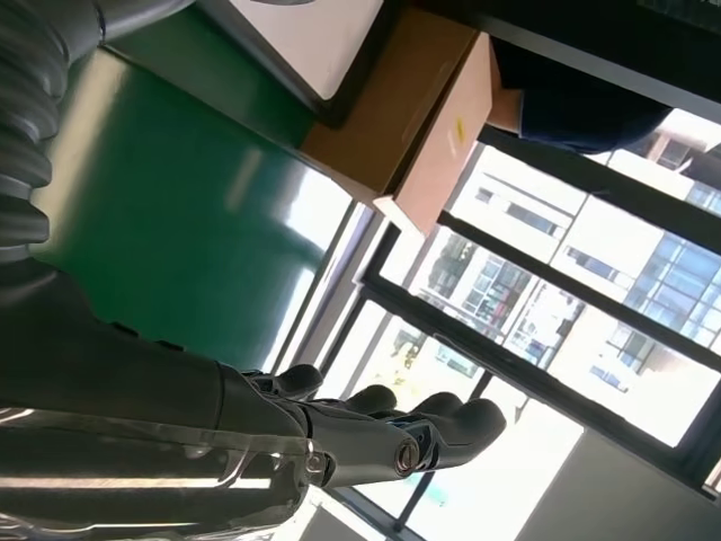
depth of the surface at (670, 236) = 7 feet
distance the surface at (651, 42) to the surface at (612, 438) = 6 feet
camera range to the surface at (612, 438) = 6 feet
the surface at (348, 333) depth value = 9 feet
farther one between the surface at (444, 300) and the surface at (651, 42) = The surface at (444, 300)
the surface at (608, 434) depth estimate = 6 feet
